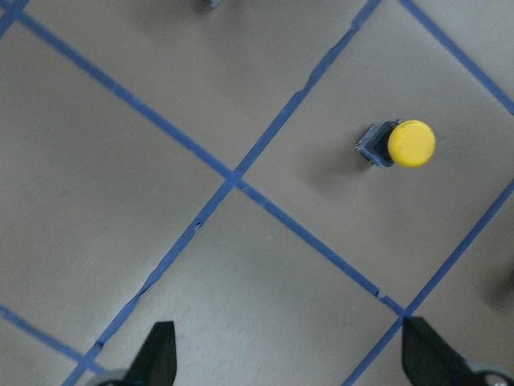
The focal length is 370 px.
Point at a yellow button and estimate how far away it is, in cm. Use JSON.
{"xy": [411, 144], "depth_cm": 29.7}
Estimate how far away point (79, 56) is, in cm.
33.0
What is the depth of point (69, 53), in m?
0.328
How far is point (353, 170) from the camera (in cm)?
37.7
